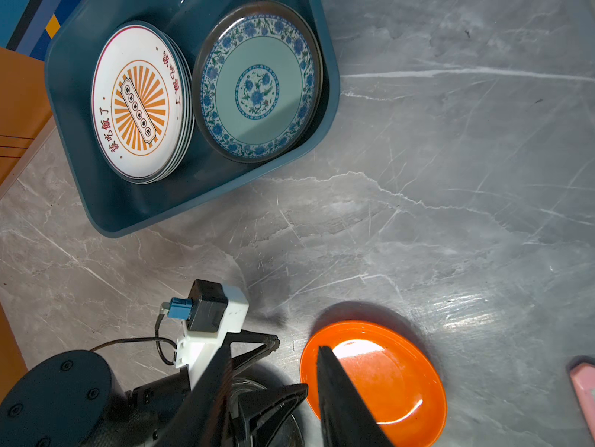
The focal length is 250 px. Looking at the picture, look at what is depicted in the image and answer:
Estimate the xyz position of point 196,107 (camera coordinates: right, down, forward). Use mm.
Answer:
(-118, -126, 279)

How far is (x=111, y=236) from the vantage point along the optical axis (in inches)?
11.84

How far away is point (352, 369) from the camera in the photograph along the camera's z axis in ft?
1.019

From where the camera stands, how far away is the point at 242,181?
23.2 centimetres

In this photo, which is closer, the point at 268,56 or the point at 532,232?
the point at 532,232

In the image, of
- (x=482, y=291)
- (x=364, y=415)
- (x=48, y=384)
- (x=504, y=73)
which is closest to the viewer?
(x=364, y=415)

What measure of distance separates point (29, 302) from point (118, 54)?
1.964ft

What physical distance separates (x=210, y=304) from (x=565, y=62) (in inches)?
13.09

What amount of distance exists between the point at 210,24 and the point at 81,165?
0.800 feet

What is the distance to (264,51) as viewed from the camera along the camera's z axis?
26.3 centimetres

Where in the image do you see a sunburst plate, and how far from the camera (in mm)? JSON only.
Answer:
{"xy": [137, 104], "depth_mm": 308}

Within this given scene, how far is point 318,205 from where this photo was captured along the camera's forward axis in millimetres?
290

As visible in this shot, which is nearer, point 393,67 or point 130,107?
point 393,67

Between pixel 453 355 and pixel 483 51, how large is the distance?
0.875 feet

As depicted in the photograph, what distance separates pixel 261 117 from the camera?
10.83 inches

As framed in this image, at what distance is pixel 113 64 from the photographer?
12.09 inches

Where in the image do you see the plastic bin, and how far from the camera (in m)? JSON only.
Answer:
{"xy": [126, 209], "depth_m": 0.346}

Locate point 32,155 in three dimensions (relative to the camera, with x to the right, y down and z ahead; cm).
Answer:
(-55.1, -13.3, 46.3)

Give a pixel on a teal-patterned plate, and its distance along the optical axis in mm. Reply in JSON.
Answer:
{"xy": [257, 85], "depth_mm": 271}

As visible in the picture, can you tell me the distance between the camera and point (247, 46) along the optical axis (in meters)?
0.266
